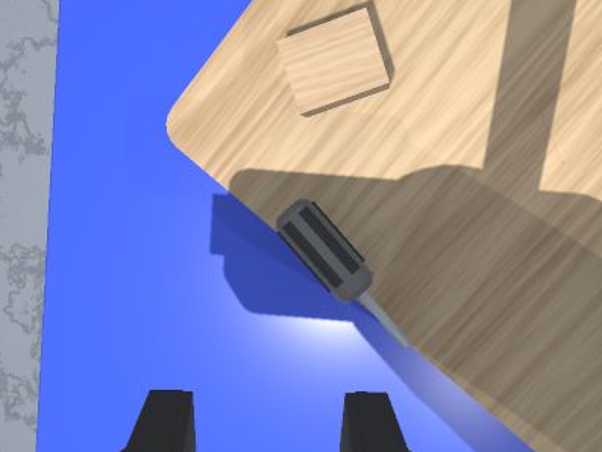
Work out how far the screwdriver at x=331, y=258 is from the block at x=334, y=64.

about 8.6 centimeters

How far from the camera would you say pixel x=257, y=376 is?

about 32.2 centimeters

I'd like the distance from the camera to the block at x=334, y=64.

about 27.5 centimeters

